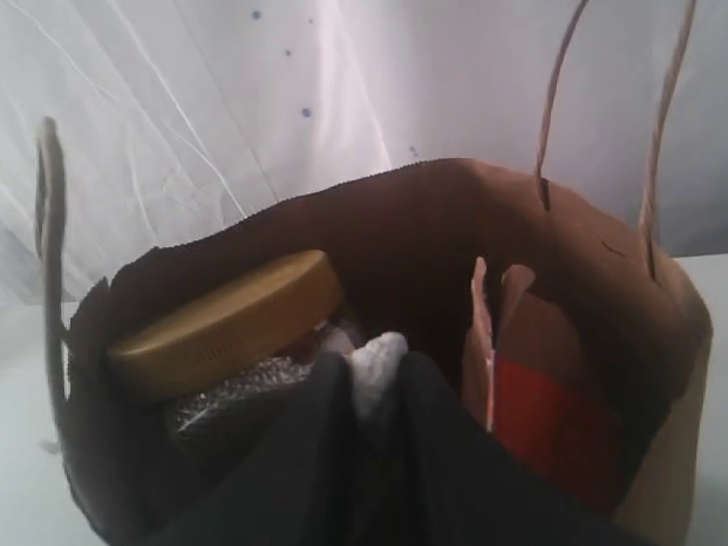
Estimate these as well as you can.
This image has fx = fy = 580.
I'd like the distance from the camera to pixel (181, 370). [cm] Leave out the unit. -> 20.1
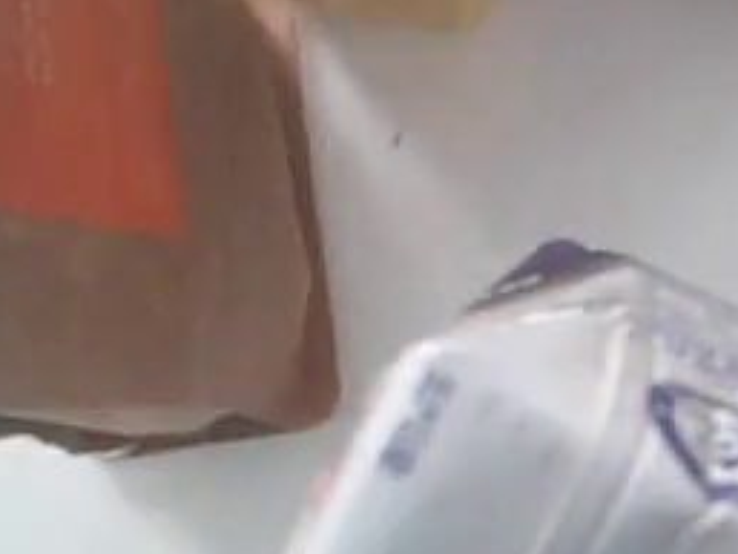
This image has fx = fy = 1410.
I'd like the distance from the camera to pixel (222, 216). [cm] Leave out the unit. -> 29.2
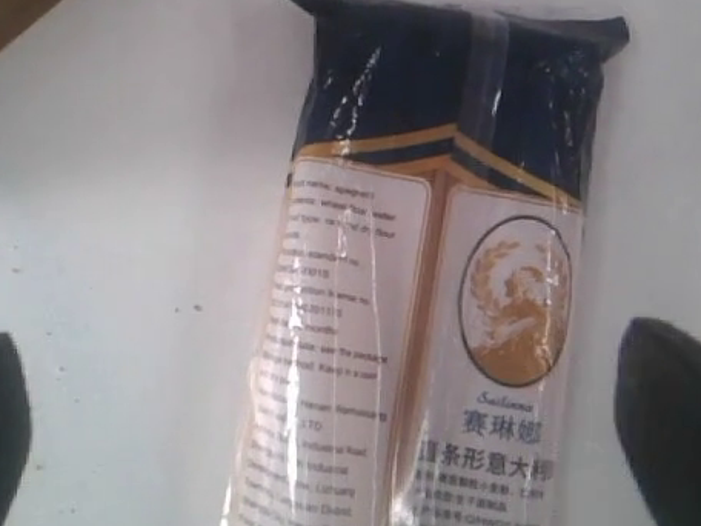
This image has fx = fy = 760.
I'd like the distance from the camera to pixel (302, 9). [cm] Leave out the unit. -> 23.4
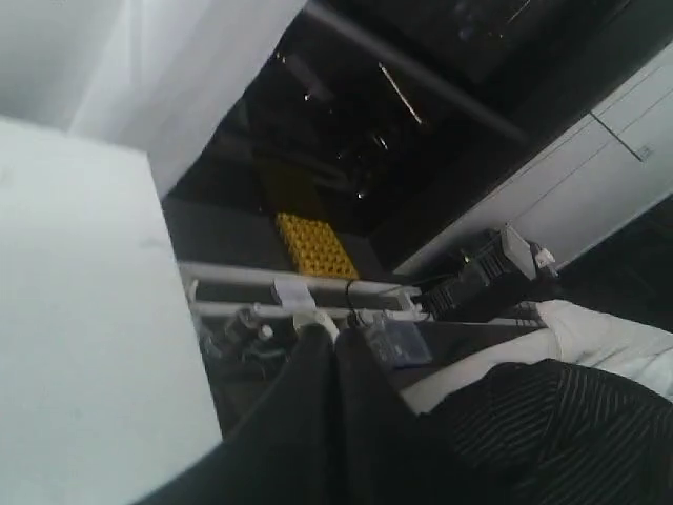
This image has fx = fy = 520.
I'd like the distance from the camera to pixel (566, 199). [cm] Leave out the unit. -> 238.2
